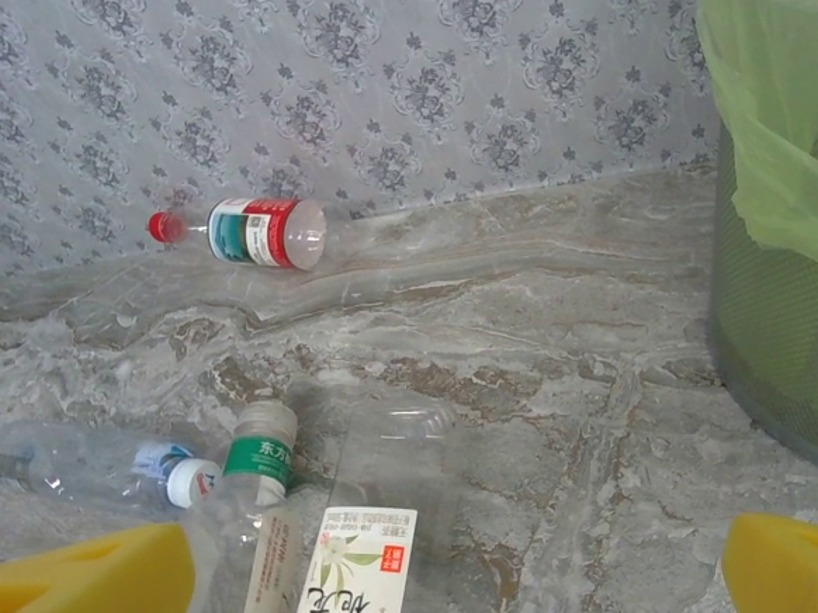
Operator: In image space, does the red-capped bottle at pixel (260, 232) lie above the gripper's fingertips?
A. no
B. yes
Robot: B
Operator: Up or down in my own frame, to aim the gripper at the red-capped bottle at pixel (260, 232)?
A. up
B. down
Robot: B
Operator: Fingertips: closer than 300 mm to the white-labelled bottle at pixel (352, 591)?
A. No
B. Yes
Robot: B
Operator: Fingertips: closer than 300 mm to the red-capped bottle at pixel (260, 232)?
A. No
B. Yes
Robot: A
